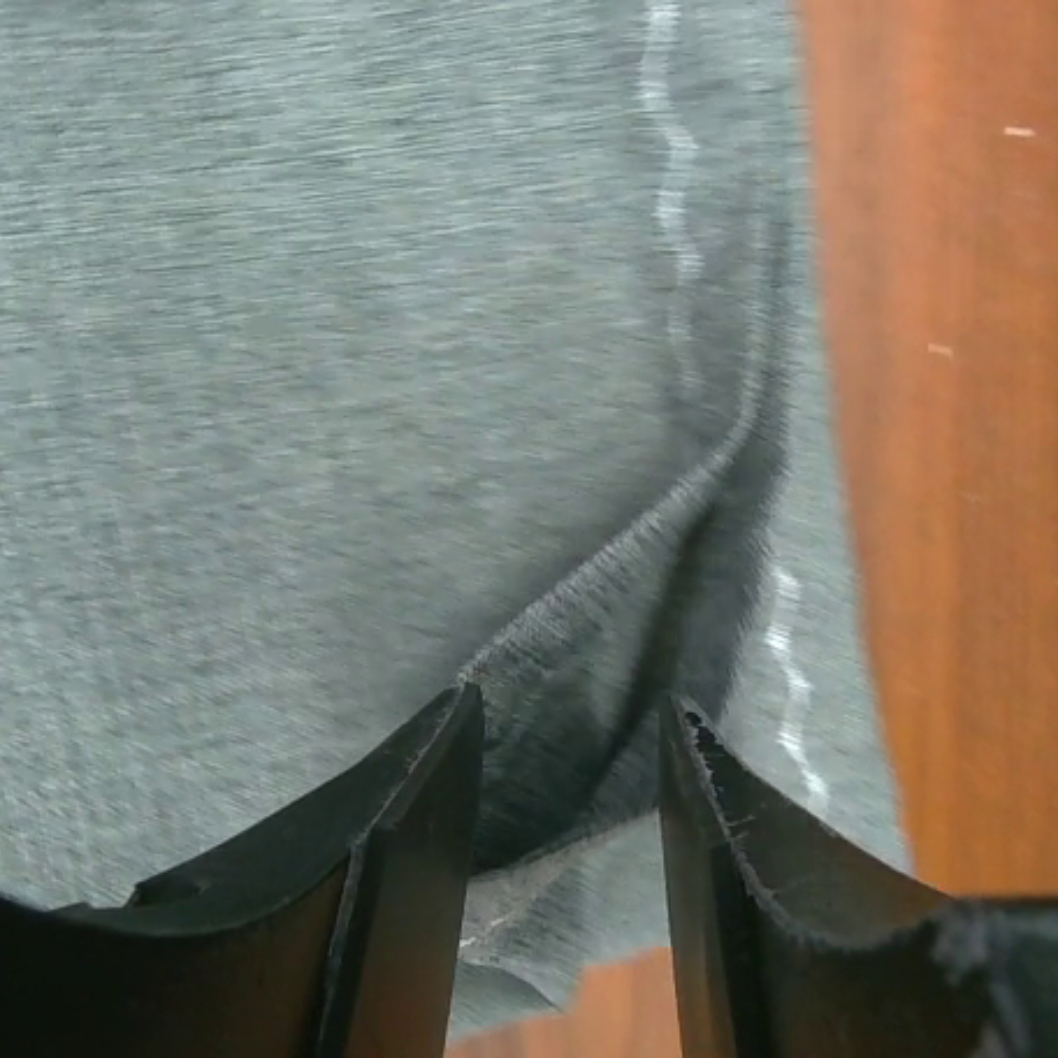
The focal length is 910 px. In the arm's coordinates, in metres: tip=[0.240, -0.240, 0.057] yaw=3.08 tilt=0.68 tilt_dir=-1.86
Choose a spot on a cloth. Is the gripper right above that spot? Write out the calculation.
Cloth: pixel (342, 358)
Where the gripper would land: (542, 653)
Offset right in the image ≈ -0.037 m
Offset up in the image ≈ 0.058 m
Image right, in the arm's axes = (cos(yaw), sin(yaw)) = (cos(3.08), sin(3.08)) = (-0.998, 0.062)
Image up, in the arm's axes = (-sin(yaw), cos(yaw)) = (-0.062, -0.998)
Move = offset right × image right + offset up × image up = -0.037 × (-0.998, 0.062) + 0.058 × (-0.062, -0.998) = (0.033, -0.060) m
Goal = tip + move = (0.240, -0.240) + (0.033, -0.060) = (0.273, -0.300) m
Distance to move = √(0.033² + (-0.060)²) = 0.068 m
Lined up (within 0.02 m)? 0.068 ≥ 0.02, so no
